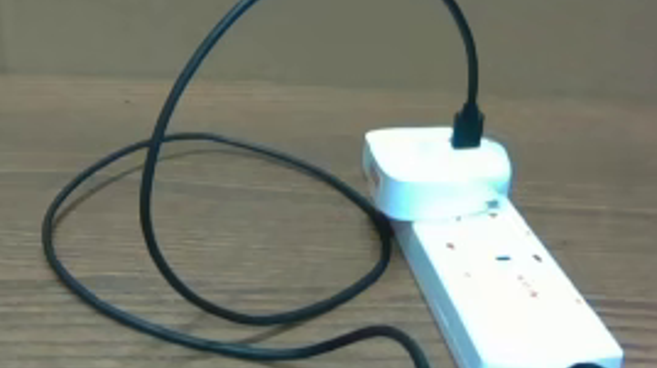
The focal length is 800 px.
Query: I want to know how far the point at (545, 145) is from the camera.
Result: 57.4 cm
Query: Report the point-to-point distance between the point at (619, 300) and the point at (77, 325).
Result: 26.6 cm
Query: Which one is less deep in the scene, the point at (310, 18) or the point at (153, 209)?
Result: the point at (153, 209)
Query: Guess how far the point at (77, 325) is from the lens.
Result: 36.6 cm
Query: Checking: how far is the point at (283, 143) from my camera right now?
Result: 54.1 cm
